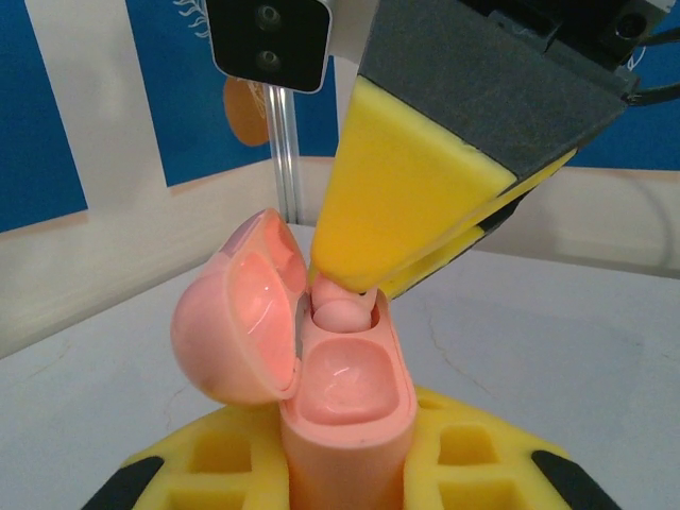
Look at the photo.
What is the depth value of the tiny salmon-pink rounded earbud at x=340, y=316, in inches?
About 3.3 inches.

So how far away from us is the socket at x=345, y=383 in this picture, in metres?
About 0.070 metres.

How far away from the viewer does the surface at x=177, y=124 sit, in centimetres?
About 65.1 centimetres.

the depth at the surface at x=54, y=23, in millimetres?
About 495 millimetres.

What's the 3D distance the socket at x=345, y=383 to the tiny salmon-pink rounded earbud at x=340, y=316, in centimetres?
About 1.6 centimetres.

